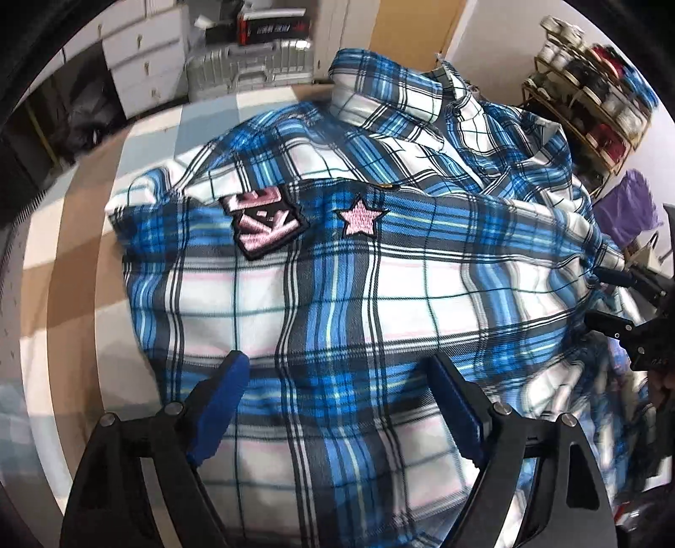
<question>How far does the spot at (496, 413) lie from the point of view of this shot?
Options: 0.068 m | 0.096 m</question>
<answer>0.068 m</answer>
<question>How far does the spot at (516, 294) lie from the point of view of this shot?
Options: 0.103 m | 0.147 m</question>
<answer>0.147 m</answer>
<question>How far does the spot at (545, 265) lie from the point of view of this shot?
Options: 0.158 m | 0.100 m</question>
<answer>0.158 m</answer>
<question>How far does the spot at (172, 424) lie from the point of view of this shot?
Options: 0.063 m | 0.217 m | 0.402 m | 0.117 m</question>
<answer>0.063 m</answer>
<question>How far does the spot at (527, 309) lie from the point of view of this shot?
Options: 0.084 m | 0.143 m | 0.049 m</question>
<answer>0.143 m</answer>
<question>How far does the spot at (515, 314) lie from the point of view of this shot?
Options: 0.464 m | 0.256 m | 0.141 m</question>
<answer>0.141 m</answer>
